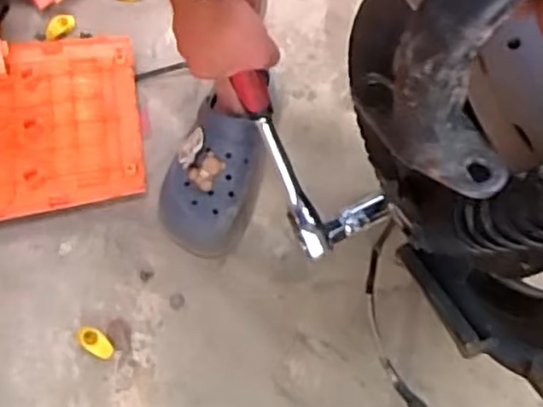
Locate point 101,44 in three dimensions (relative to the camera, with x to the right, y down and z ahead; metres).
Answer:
(-0.237, -0.221, 0.920)

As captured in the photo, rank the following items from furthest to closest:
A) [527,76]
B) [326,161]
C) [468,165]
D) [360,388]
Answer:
[326,161] > [360,388] > [527,76] > [468,165]

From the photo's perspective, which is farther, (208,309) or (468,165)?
(208,309)

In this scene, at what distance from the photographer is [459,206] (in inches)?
18.37

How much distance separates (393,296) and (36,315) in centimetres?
42.4

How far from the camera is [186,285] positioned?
2.648 feet

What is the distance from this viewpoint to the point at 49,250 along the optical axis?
32.37 inches

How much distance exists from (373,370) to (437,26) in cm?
65.0

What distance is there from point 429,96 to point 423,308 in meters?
0.66

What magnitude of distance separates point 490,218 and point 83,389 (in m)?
0.52

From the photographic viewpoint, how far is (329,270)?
811 millimetres

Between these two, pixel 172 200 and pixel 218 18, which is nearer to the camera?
pixel 218 18

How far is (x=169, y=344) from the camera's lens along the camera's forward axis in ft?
2.55

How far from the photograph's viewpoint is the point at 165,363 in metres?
0.77

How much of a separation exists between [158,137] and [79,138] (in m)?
0.10

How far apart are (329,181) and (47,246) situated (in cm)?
36.1

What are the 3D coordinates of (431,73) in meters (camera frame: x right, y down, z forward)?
(0.040, -0.033, 0.171)

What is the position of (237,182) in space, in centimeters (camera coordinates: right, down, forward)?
(-4.1, -2.6, 80.0)

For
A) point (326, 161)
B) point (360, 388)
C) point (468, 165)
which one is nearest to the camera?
point (468, 165)

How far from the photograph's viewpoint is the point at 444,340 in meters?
0.79

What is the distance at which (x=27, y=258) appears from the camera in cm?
81.7

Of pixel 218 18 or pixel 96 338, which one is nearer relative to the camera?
pixel 218 18

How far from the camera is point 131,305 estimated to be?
2.609ft
